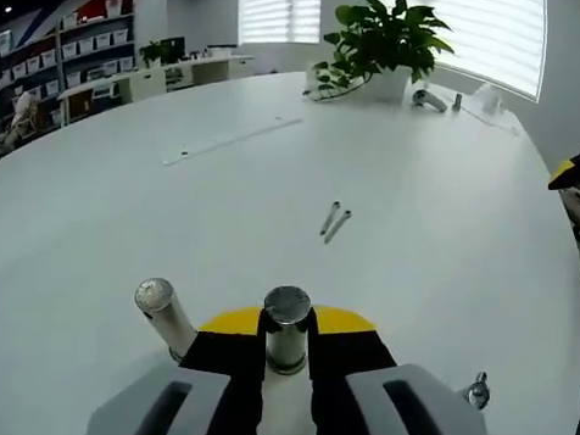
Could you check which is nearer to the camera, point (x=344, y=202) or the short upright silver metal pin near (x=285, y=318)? The short upright silver metal pin near (x=285, y=318), it seems.
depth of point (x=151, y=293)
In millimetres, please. Approximately 103 mm.
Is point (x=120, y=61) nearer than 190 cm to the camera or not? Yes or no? no
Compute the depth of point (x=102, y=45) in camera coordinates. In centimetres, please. Maybe 282.6 cm.
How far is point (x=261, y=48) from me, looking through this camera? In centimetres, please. 312.2 cm or so.
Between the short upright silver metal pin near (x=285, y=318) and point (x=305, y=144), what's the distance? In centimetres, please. It comes to 34.2 cm.
